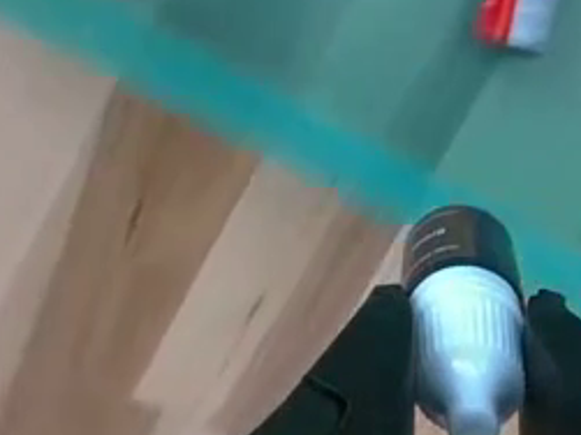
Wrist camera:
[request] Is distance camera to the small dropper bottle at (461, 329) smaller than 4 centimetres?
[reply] No.
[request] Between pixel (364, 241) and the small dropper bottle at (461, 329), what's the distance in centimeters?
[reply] 12.7 centimetres.
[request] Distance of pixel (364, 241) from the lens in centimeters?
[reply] 21.7 centimetres.
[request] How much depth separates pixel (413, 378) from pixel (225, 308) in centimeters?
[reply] 14.3 centimetres.
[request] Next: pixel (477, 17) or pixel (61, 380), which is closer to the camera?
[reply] Pixel (477, 17).
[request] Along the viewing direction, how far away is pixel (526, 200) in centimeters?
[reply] 21.1 centimetres.
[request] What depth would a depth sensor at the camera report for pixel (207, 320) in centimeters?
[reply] 22.5 centimetres.
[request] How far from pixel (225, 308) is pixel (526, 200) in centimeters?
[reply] 9.3 centimetres.
